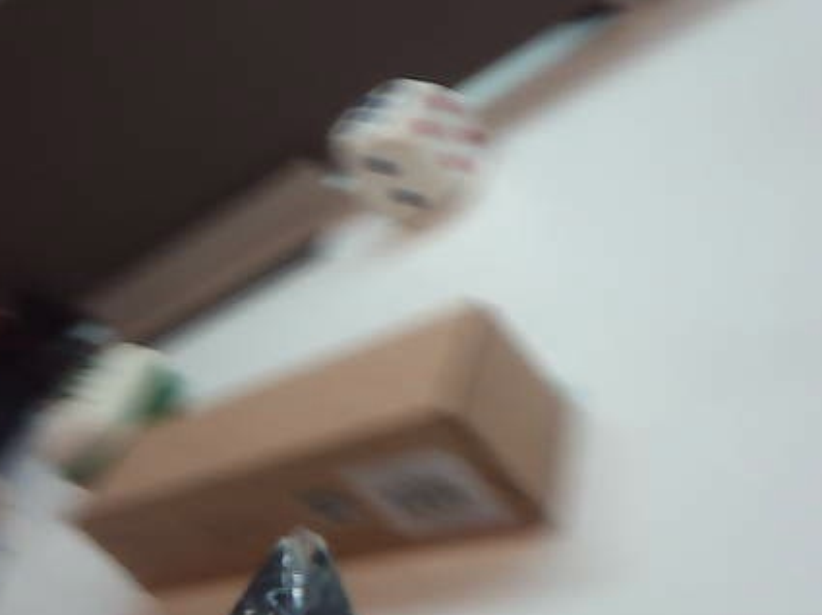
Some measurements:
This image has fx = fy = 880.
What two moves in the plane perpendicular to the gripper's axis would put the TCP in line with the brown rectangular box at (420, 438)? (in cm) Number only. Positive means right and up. 2.0, -17.3
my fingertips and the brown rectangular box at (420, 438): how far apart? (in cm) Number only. 25.3
